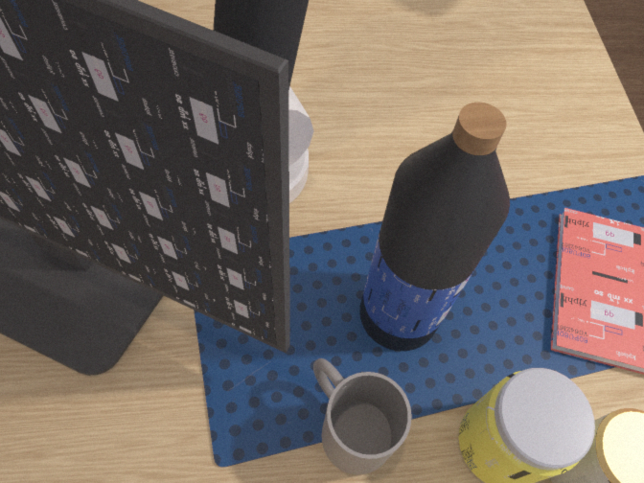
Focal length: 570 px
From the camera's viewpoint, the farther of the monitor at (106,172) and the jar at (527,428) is the jar.
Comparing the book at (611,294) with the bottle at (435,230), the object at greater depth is the book.
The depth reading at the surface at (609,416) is 18 inches.
